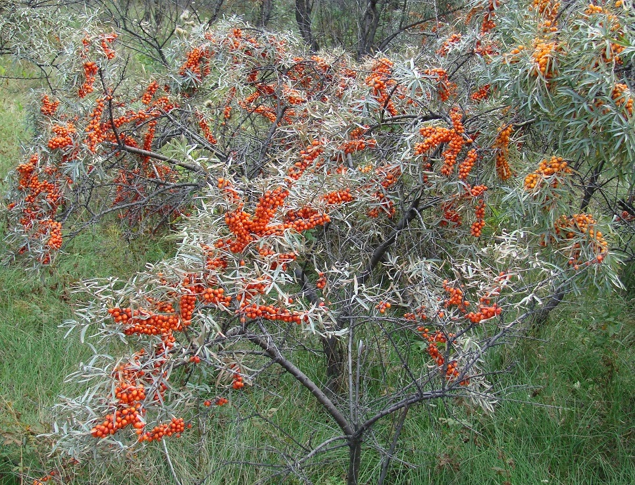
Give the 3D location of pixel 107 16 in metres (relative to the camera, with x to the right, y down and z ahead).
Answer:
(-2.87, -3.09, 8.01)

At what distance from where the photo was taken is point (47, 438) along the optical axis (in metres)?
2.91

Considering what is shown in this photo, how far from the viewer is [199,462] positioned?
3.12m

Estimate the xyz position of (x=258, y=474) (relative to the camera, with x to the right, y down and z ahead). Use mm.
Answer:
(-307, 1215, 3072)

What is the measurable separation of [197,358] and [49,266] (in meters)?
1.88

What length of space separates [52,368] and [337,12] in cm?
539

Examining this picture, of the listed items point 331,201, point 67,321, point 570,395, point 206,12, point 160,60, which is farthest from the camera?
point 206,12

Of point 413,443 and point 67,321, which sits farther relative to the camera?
point 413,443

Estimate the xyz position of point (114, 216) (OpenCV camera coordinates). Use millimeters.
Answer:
(-1838, -233, 5312)

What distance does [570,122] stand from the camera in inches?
94.5

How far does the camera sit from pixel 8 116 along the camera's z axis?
7297mm

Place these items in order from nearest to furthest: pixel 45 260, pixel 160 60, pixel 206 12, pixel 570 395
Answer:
1. pixel 45 260
2. pixel 570 395
3. pixel 160 60
4. pixel 206 12

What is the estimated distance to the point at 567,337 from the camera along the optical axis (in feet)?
13.5

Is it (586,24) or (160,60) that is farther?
(160,60)

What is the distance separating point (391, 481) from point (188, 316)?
68.2 inches

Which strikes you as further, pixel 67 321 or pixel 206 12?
pixel 206 12

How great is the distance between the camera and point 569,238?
8.69ft

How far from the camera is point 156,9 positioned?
7676mm

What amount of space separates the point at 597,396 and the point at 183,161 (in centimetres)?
285

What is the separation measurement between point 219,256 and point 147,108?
6.28 ft

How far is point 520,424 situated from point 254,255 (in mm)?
2121

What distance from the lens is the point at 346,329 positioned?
2158mm

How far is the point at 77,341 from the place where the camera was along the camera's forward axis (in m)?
4.02
